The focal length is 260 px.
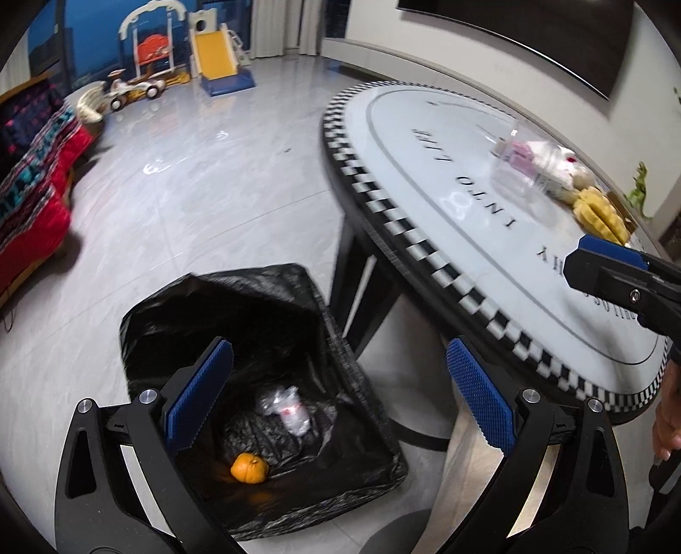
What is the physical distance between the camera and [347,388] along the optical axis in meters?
0.317

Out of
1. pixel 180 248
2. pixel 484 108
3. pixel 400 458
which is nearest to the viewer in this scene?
pixel 400 458

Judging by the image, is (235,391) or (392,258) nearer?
(392,258)

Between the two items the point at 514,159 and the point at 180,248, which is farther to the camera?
the point at 180,248

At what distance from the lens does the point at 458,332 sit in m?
0.151

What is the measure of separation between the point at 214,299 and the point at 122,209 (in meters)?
0.777

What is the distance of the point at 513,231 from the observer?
20.6 cm

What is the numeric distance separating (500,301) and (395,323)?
18.35 inches

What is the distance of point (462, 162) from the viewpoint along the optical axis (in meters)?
0.269

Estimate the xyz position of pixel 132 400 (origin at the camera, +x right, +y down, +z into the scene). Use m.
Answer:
(-0.281, 0.168, 0.245)

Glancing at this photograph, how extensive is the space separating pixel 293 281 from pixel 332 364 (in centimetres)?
12.6

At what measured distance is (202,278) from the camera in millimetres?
334

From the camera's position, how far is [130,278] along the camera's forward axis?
57.2cm

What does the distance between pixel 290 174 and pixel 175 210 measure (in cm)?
42.9

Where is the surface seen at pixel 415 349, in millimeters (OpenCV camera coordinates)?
(172, 168, 579)

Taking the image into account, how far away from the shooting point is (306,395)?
44.9 cm

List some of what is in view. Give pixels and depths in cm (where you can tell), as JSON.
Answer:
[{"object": "orange fruit", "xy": [250, 467], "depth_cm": 35.4}, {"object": "crumpled clear plastic bottle", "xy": [289, 409]}, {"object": "black trash bag", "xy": [237, 307], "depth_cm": 36.0}, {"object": "round white table", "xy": [425, 179], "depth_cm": 22.7}]

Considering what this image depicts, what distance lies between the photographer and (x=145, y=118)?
1200 mm
